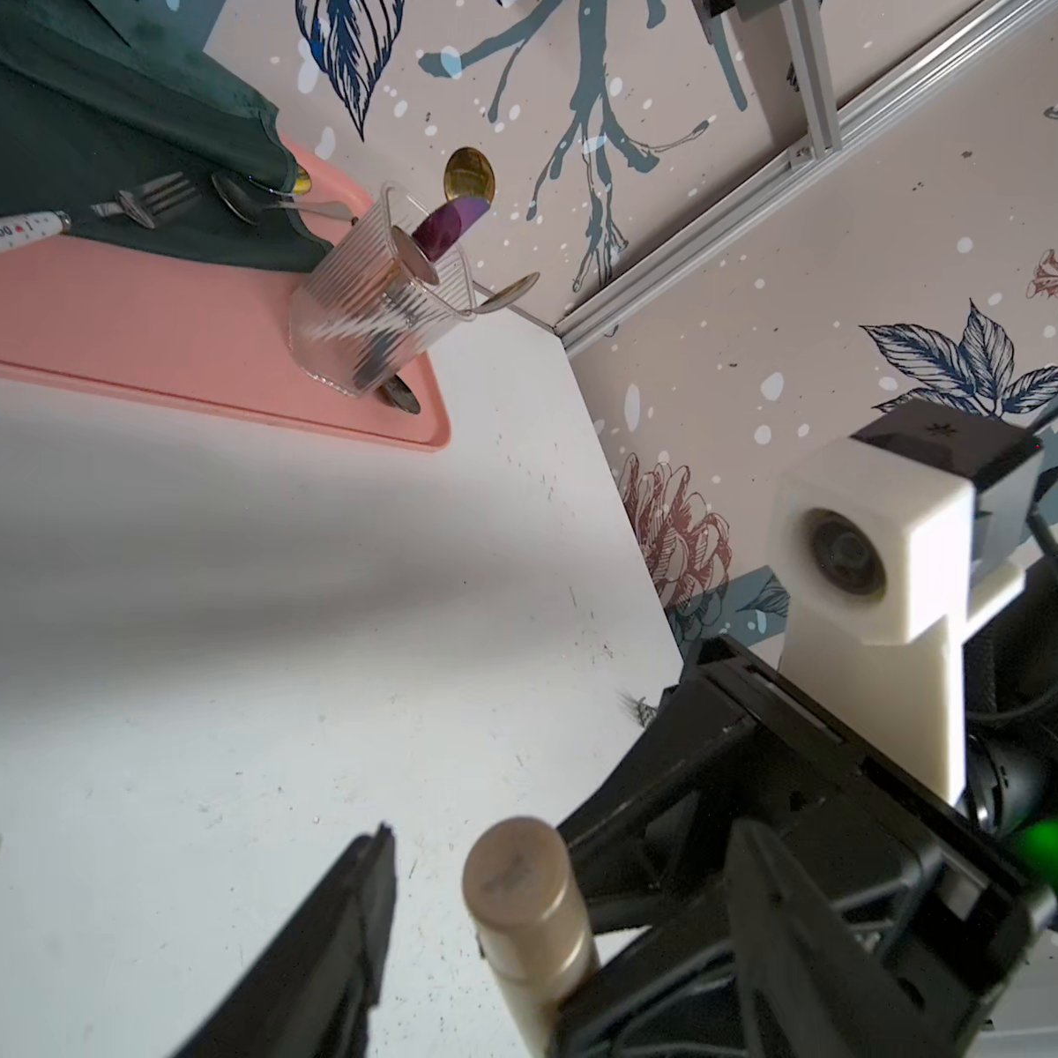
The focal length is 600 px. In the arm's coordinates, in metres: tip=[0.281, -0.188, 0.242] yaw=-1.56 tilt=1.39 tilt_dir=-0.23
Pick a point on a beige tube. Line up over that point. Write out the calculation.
Beige tube: at (524, 897)
Spot straight below the gripper: (509, 869)
Gap right in the picture ~ 0.004 m
Gap up in the picture ~ -0.003 m
Picture right, in the arm's axes = (cos(yaw), sin(yaw)) = (cos(-1.56), sin(-1.56)) = (0.011, -1.000)
Picture up, in the arm's axes = (-sin(yaw), cos(yaw)) = (1.000, 0.011)
Move = gap right * picture right + gap up * picture up = 0.004 * (0.011, -1.000) + (-0.003) * (1.000, 0.011) = (-0.003, -0.004) m
New position = tip + move = (0.281, -0.188) + (-0.003, -0.004) = (0.278, -0.192) m
Length of the move = sqrt((-0.003)**2 + (-0.004)**2) = 0.005 m
Lined up before moving (within 0.02 m)? 0.005 < 0.02, so yes
